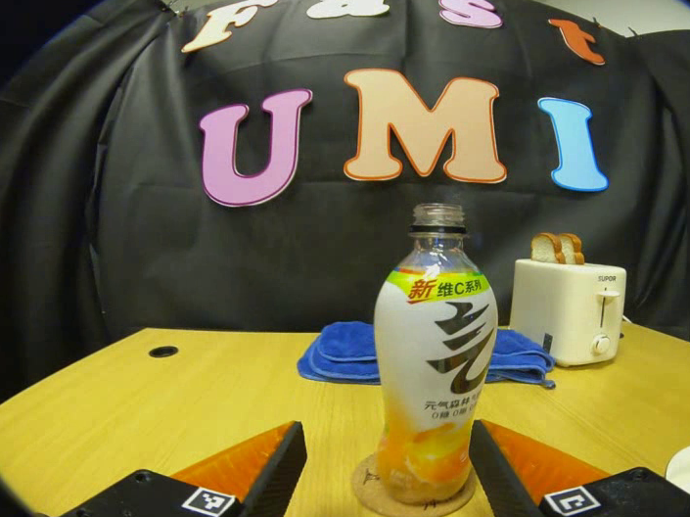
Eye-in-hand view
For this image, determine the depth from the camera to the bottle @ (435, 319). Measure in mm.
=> ~124 mm.
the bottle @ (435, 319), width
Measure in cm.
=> ~5.2 cm.
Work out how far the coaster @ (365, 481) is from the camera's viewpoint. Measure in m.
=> ~0.185 m.
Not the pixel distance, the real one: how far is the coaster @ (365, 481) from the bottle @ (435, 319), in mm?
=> ~156 mm.
